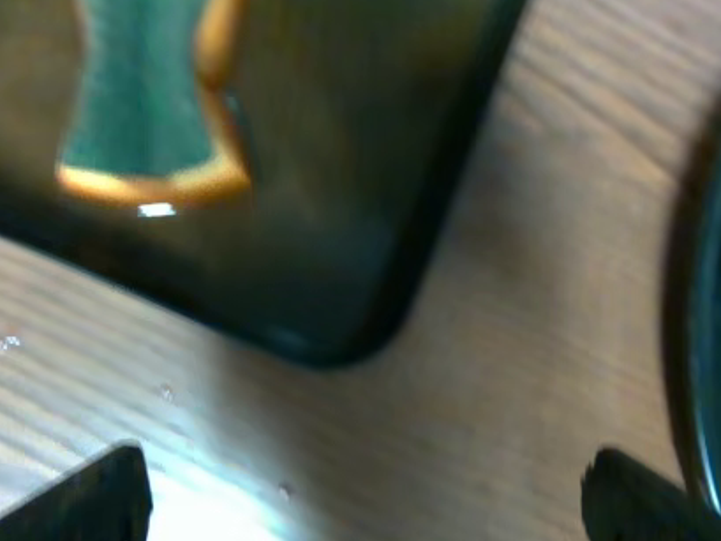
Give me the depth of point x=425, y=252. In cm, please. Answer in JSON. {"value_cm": 20}
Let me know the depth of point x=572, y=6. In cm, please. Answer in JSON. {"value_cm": 23}
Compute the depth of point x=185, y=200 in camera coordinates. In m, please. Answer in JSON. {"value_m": 0.19}
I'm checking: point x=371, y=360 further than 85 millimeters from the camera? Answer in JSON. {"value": true}
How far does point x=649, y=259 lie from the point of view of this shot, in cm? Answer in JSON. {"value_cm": 22}
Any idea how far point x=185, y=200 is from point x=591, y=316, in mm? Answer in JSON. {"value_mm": 150}
